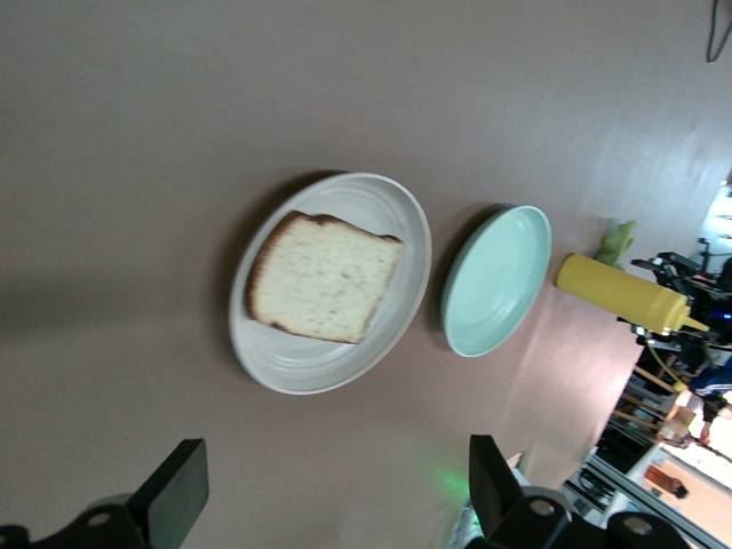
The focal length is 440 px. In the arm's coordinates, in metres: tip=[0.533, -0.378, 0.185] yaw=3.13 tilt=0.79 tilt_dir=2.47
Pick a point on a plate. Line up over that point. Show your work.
Plate: at (403, 309)
Going straight down, the gripper lands at: (170, 260)
Offset right in the picture ≈ 0.194 m
Offset up in the picture ≈ -0.117 m
Picture right, in the arm's axes = (cos(yaw), sin(yaw)) = (cos(3.13), sin(3.13)) = (-1.000, 0.012)
Picture up, in the arm's axes = (-sin(yaw), cos(yaw)) = (-0.012, -1.000)
Move = offset right * picture right + offset up * picture up = 0.194 * (-1.000, 0.012) + (-0.117) * (-0.012, -1.000) = (-0.193, 0.119) m
New position = tip + move = (0.533, -0.378) + (-0.193, 0.119) = (0.340, -0.259) m
Distance to move = sqrt((-0.193)^2 + 0.119^2) = 0.227 m
Lined up already (within 0.02 m)? 0.227 >= 0.02, so no
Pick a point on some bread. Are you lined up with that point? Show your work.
Bread: at (324, 277)
Going straight down, the gripper lands at: (170, 260)
Offset right in the picture ≈ 0.112 m
Offset up in the picture ≈ -0.052 m
Picture right, in the arm's axes = (cos(yaw), sin(yaw)) = (cos(3.13), sin(3.13)) = (-1.000, 0.012)
Picture up, in the arm's axes = (-sin(yaw), cos(yaw)) = (-0.012, -1.000)
Move = offset right * picture right + offset up * picture up = 0.112 * (-1.000, 0.012) + (-0.052) * (-0.012, -1.000) = (-0.111, 0.053) m
New position = tip + move = (0.533, -0.378) + (-0.111, 0.053) = (0.422, -0.325) m
Distance to move = sqrt((-0.111)^2 + 0.053^2) = 0.123 m
Lined up (within 0.02 m)? 0.123 >= 0.02, so no
